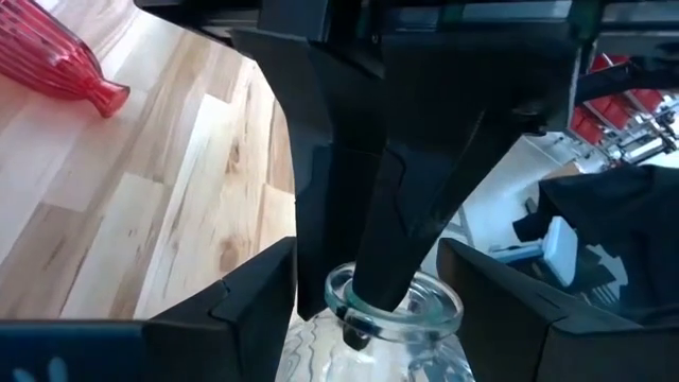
How far sideways must you move the gripper to be aligned with the red vase?
left: 25.6 centimeters

how far till the fingertips are even with the red vase
20.8 centimeters

